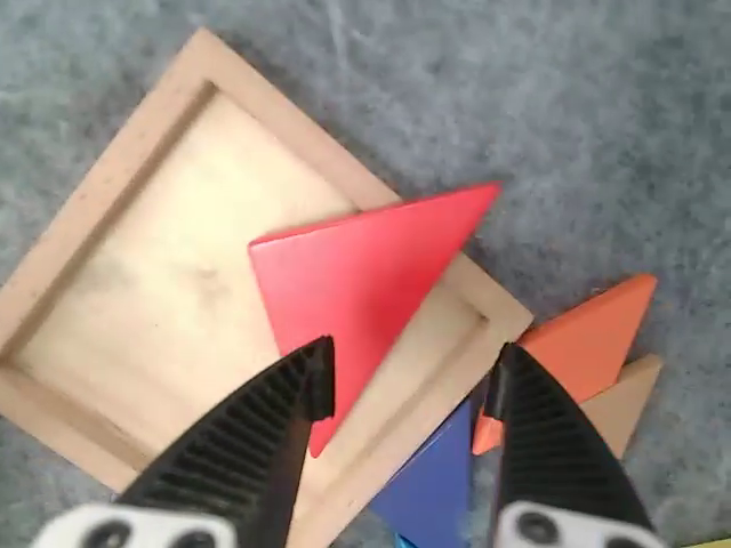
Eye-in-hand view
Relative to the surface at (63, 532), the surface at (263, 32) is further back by 0.073 m.
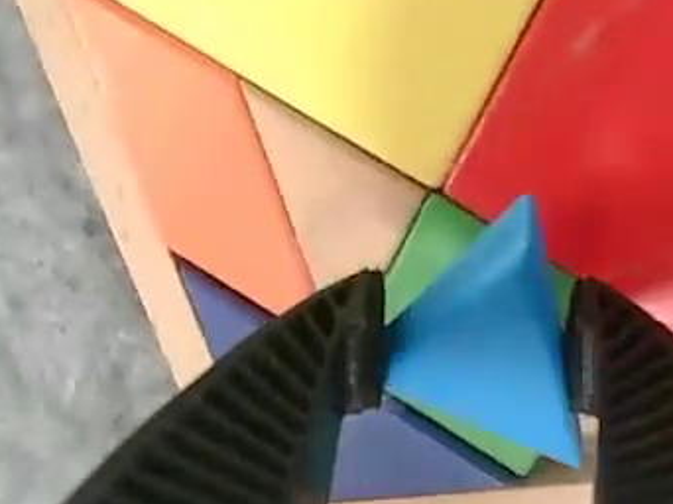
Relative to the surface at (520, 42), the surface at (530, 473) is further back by 0.031 m.
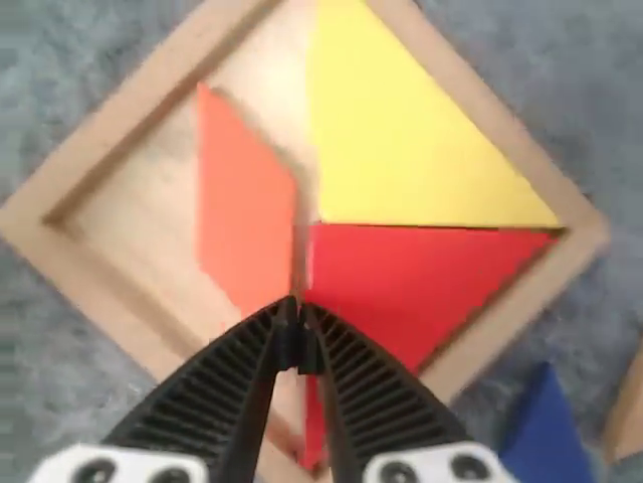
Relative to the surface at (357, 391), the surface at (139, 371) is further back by 0.041 m.
